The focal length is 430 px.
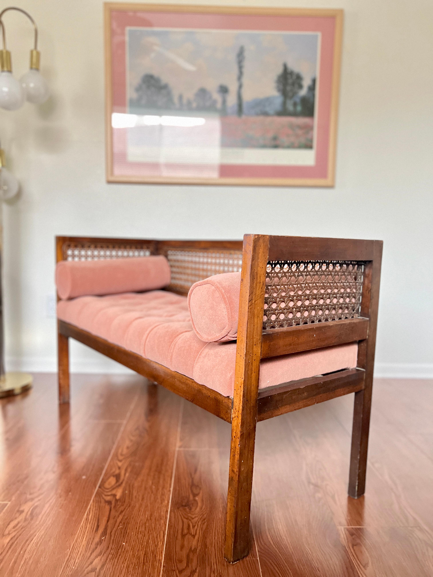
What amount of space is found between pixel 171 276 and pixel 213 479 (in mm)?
1021

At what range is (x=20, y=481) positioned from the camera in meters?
1.19

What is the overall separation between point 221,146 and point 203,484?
60.4 inches

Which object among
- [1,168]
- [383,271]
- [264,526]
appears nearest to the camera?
[264,526]

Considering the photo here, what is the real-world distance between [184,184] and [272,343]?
142 centimetres

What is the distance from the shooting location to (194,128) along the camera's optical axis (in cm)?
209

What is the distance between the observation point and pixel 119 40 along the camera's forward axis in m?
2.03

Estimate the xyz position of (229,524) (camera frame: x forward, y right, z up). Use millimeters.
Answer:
(900, 27, -491)

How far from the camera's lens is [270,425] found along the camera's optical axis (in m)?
1.62

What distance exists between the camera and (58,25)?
2037 millimetres

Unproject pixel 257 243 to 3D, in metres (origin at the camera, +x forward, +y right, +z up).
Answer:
(0.82, 0.08, 0.09)

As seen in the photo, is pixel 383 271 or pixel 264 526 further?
pixel 383 271

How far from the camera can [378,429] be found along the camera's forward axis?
63.2 inches

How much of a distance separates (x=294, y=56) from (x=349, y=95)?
325 millimetres

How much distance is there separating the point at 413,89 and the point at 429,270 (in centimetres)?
90

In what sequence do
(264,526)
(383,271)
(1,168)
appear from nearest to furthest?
(264,526), (1,168), (383,271)

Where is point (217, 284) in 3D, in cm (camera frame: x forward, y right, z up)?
(91, 0, 1)

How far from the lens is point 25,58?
2.07 metres

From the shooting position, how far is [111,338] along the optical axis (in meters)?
1.34

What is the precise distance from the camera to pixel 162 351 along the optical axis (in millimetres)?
1087

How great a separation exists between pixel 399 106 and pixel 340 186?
478 mm

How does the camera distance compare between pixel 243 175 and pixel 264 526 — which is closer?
pixel 264 526

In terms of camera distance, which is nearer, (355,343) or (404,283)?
(355,343)
